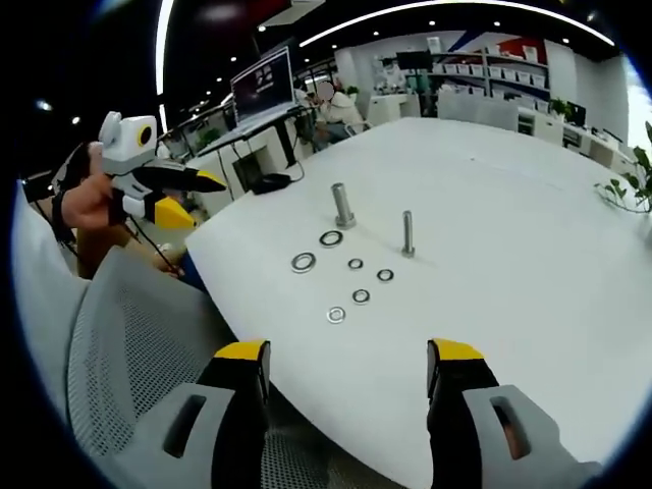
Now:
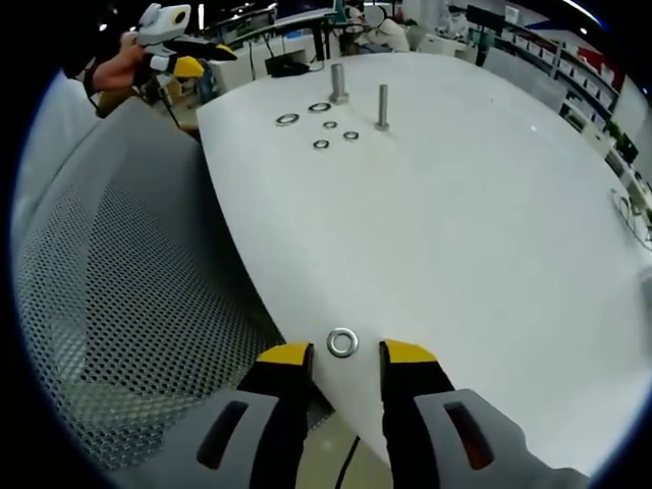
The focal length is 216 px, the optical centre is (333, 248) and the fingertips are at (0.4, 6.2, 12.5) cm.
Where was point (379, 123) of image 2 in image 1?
[406, 250]
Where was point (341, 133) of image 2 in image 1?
[374, 274]
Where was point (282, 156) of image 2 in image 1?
[324, 320]
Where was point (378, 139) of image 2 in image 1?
[413, 269]
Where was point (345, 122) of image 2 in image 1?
[368, 255]
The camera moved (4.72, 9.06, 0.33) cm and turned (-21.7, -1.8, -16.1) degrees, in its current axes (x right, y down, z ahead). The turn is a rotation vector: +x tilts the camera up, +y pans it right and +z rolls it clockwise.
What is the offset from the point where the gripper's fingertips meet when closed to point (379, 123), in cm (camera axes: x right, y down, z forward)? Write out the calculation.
Match in image 1: (406, 250)
Lens distortion: too large to triangulate
Depth by eye ≈ 23.4 cm
Right of the camera ≈ 5.7 cm
Down from the camera ≈ -15.6 cm
Offset = (right, down, depth) − fingertips = (5.7, -15.6, 23.4) − (0.4, 6.2, 12.5) = (5.3, -21.8, 10.9) cm
If I closed now, would that point be between the fingertips? no
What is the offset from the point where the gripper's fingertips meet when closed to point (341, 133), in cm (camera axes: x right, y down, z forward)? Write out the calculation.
Match in image 1: (374, 274)
Lens distortion: too large to triangulate
Depth by eye ≈ 23.7 cm
Right of the camera ≈ 1.0 cm
Down from the camera ≈ -13.9 cm
Offset = (right, down, depth) − fingertips = (1.0, -13.9, 23.7) − (0.4, 6.2, 12.5) = (0.6, -20.1, 11.2) cm
If I closed now, would that point be between the fingertips? no
